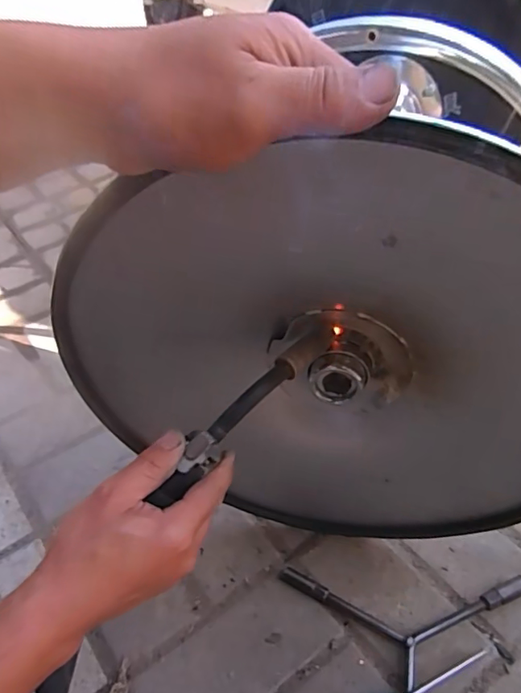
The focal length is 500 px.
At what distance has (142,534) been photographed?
0.272 meters

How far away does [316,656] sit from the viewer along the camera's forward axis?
41.1 centimetres

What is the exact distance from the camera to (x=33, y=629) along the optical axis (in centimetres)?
24.1

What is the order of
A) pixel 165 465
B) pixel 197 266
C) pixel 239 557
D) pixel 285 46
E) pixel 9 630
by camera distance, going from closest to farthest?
pixel 285 46, pixel 9 630, pixel 165 465, pixel 197 266, pixel 239 557

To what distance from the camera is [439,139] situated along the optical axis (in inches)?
8.61

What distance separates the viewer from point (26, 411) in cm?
68.3

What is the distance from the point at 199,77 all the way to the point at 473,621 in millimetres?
473

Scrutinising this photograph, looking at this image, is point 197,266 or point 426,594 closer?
point 197,266

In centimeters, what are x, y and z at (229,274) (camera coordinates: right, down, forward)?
(-2.0, -4.3, 36.6)

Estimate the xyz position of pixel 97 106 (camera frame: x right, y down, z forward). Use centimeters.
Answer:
(-6.2, -8.7, 21.6)

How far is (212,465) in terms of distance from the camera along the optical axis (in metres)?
0.321

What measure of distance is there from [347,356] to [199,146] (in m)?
0.203

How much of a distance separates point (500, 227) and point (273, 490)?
13.01 inches

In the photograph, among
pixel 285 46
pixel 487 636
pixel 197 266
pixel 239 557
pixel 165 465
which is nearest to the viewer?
pixel 285 46

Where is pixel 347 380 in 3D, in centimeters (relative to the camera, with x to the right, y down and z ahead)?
(6.8, 3.2, 38.1)

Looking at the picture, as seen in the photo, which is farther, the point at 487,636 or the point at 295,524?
the point at 295,524

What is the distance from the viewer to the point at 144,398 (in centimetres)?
42.5

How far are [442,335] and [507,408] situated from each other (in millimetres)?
77

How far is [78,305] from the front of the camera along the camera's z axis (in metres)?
0.377

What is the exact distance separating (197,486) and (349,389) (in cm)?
14.4

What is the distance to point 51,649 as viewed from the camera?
245 mm

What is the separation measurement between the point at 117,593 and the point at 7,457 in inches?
17.02

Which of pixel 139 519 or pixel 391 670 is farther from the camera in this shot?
pixel 391 670
